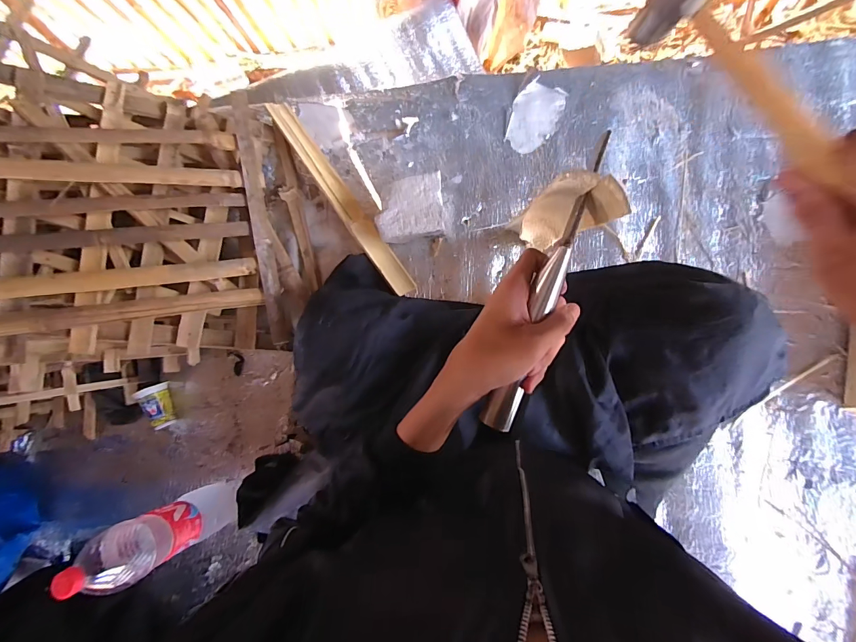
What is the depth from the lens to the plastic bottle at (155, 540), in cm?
61.8
